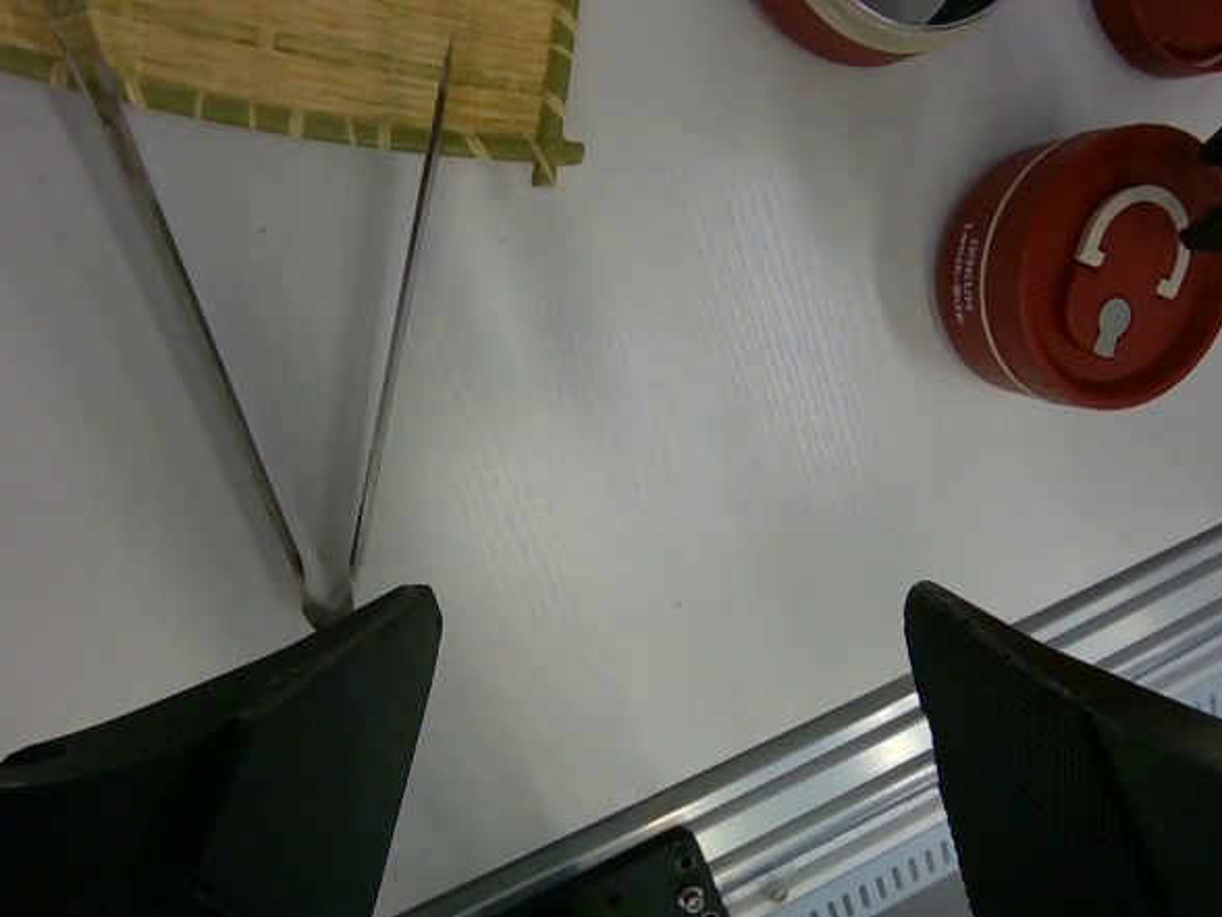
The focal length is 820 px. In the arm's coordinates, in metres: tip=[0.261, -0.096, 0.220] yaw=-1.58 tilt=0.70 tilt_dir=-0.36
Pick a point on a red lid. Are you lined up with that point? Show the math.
Red lid: at (1162, 36)
Where the gripper would land if lowered straight down: (531, 444)
Offset right in the image ~ 0.291 m
Offset up in the image ~ 0.177 m
Image right, in the arm's axes = (cos(yaw), sin(yaw)) = (cos(-1.58), sin(-1.58)) = (-0.009, -1.000)
Image up, in the arm's axes = (-sin(yaw), cos(yaw)) = (1.000, -0.009)
Move = offset right * image right + offset up * image up = 0.291 * (-0.009, -1.000) + 0.177 * (1.000, -0.009) = (0.174, -0.293) m
New position = tip + move = (0.261, -0.096) + (0.174, -0.293) = (0.435, -0.389) m
Length of the move = sqrt(0.174**2 + (-0.293)**2) = 0.341 m
Lined up (within 0.02 m)? 0.341 >= 0.02, so no
